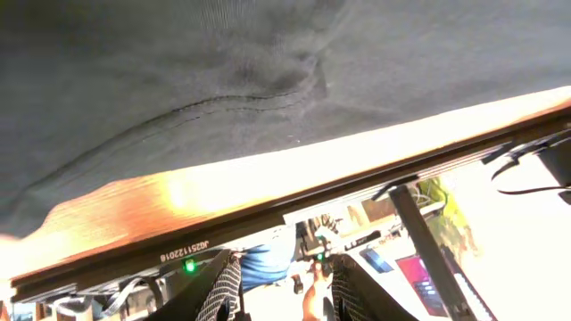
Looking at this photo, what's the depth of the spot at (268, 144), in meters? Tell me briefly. The spot at (268, 144) has a depth from the camera of 0.158 m.
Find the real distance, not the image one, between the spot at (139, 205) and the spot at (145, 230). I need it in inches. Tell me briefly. The estimated distance from the spot at (145, 230) to the spot at (139, 205) is 2.4 in.
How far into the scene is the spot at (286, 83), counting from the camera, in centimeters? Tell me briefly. The distance from the camera to the spot at (286, 83) is 11.9 cm.
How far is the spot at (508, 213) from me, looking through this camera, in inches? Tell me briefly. The camera is separated from the spot at (508, 213) by 53.3 in.
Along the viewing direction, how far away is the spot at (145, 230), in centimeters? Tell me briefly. Along the camera's viewing axis, the spot at (145, 230) is 25.5 cm out.
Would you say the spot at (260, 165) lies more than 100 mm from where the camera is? Yes.
